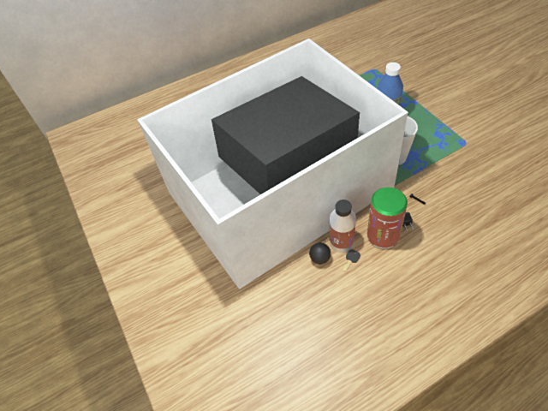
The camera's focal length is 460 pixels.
Prompt: Estimate how far from the lens the point at (318, 112) is.
Options: 50.4 inches | 34.4 inches
Response: 34.4 inches

Prompt: What's the distance to the point at (448, 382) from the camera position?
Options: 26.5 inches | 115.7 inches | 12.7 inches | 55.4 inches
Response: 55.4 inches

Prompt: Is the can near (386, 217) less than 70 inches out from the lens?
Options: No | Yes
Response: Yes

Prompt: What's the range from the camera to the key near (351, 258)?
Options: 77.9 inches | 35.8 inches
Response: 35.8 inches

Prompt: how about the ball near (319, 253), is it farther than 71 inches from the camera
Options: No | Yes
Response: No

Prompt: What's the 3D distance the box near (283, 133) to the ball near (319, 253)?
Options: 6.6 inches | 9.3 inches
Response: 9.3 inches

Prompt: For this image, determine the depth of the box near (283, 133).
Options: 33.0 inches | 239.3 inches | 63.9 inches | 123.7 inches
Response: 33.0 inches

Prompt: Along the viewing direction, how far away is the point at (230, 192)?
Options: 40.9 inches | 12.5 inches | 18.5 inches | 27.5 inches
Response: 40.9 inches

